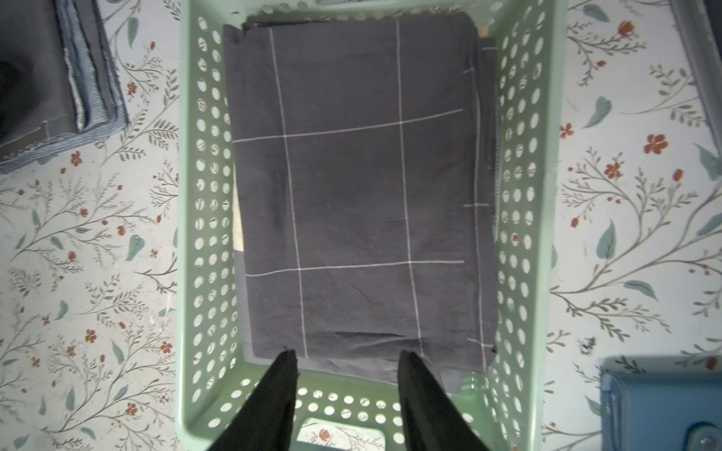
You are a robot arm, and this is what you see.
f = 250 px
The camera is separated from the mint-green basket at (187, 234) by 19 cm.
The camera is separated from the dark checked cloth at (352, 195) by 19 cm.
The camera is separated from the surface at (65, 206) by 31 cm.
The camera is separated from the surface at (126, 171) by 30 cm.
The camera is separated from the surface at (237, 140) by 20 cm.
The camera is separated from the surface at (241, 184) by 20 cm.
